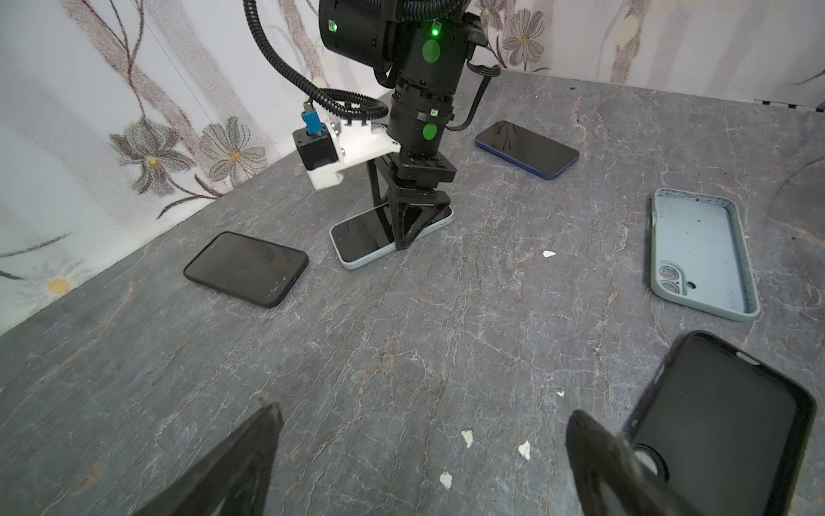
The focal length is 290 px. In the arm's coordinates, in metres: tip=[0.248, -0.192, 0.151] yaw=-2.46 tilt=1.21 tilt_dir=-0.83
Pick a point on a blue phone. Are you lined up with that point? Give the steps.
Blue phone: at (526, 149)
Spot straight below the gripper: (450, 481)
Gap right in the image ≈ 0.142 m
Gap up in the image ≈ 0.364 m
Image right, in the arm's axes = (cos(yaw), sin(yaw)) = (cos(-2.46), sin(-2.46)) = (-0.777, -0.630)
Image up, in the arm's axes = (-sin(yaw), cos(yaw)) = (0.630, -0.777)
Move = gap right × image right + gap up × image up = 0.142 × (-0.777, -0.630) + 0.364 × (0.630, -0.777) = (0.119, -0.372) m
New position = tip + move = (0.248, -0.192) + (0.119, -0.372) = (0.367, -0.564) m
Length of the move = √(0.119² + (-0.372)²) = 0.391 m
Lined up (within 0.02 m)? 0.391 ≥ 0.02, so no
